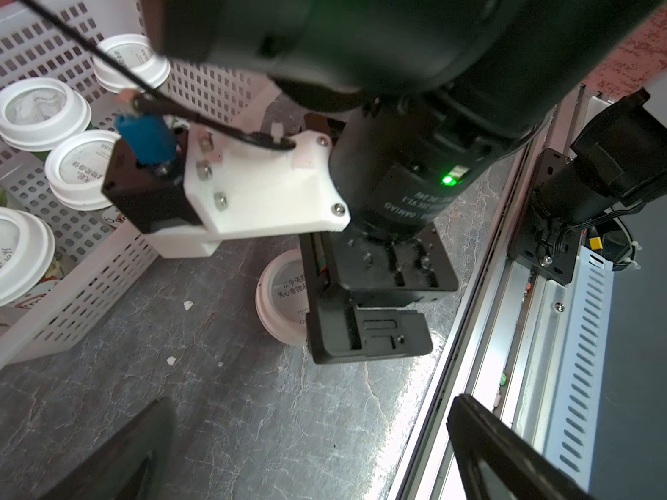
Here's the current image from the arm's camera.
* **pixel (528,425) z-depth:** 28 centimeters
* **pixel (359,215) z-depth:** 13 centimeters
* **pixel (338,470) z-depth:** 24 centimeters
